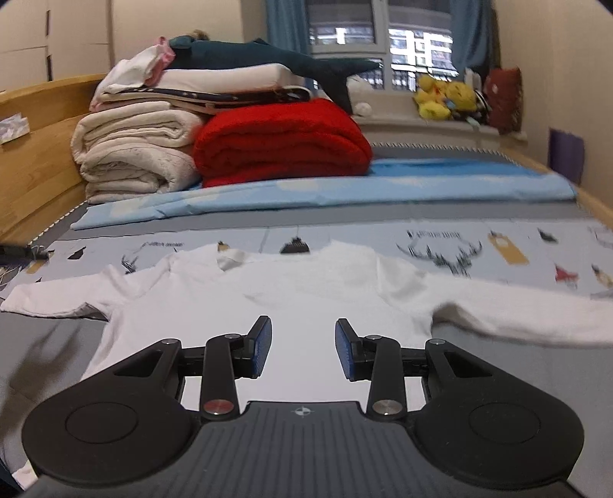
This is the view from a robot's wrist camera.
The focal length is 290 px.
Guess how far the small white long-sleeved shirt at [291, 295] is from the lens. I need it in inches. Roughly is fine. Return JSON.
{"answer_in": 17}
Depth reading at the plush shark at [268, 58], in inches? Roughly is fine. Return JSON.
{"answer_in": 34}
Say which is more distant from the camera: the red blanket at [280, 142] or the grey printed sheet at [498, 245]. Return JSON.
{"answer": "red blanket"}
How far does the folded blue sheet at [307, 192] lie from the point of view of this shot, in inches? Roughly is fine. Return JSON.
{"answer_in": 30}
